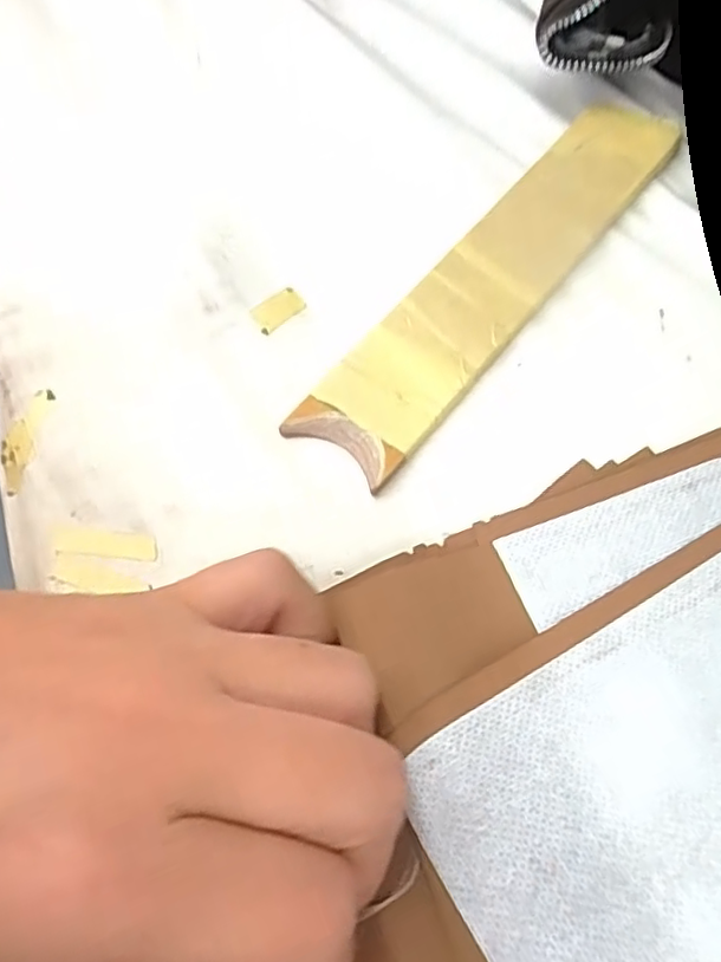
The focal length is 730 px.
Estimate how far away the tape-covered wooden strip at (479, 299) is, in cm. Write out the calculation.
Edge pixels: (645, 113), (338, 447)
Actual span ≈ 14.3 cm
Apparent span = √((645 − 338)² + (447 − 113)²) = 454 px
Depth = focal length × actual span ÷ apparent span = 730 × 14.3 ÷ 454 = 23.0 cm
